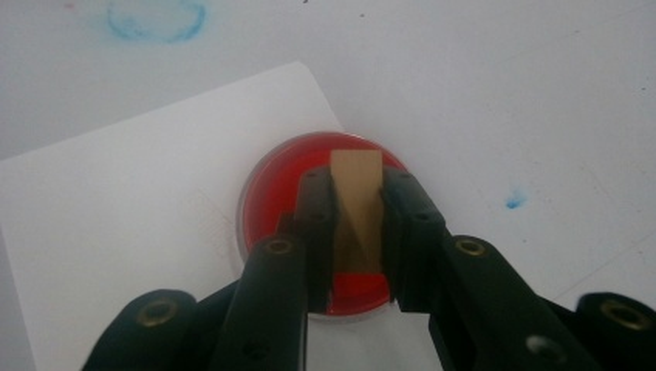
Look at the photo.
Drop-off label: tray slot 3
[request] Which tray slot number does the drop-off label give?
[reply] The label gives tray slot 3.
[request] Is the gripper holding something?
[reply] Yes, it is.
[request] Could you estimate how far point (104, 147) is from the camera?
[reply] 14.7 centimeters
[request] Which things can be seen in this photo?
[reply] Gripper, tan block, round red dish, white paper, blue marks
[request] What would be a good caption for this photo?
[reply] A dark robot gripper holds a tan block over a round red dish on a white surface.
